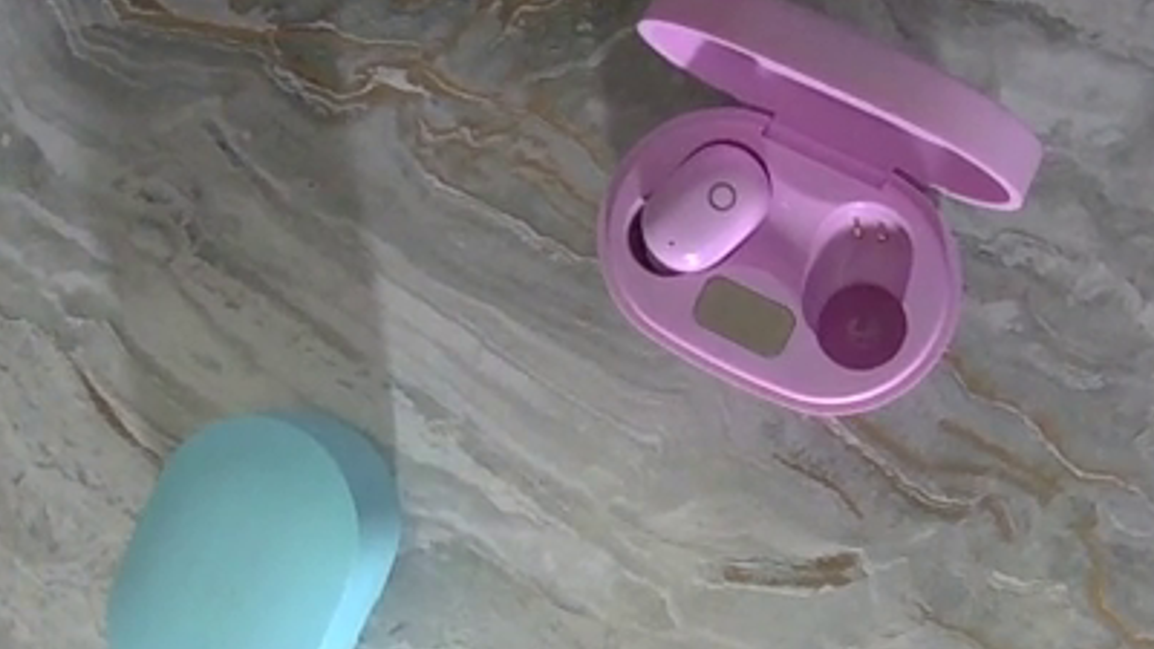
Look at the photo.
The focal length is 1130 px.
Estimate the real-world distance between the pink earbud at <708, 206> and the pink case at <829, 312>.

1 inch

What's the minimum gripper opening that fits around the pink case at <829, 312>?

2 inches

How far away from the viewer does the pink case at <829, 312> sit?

7 inches

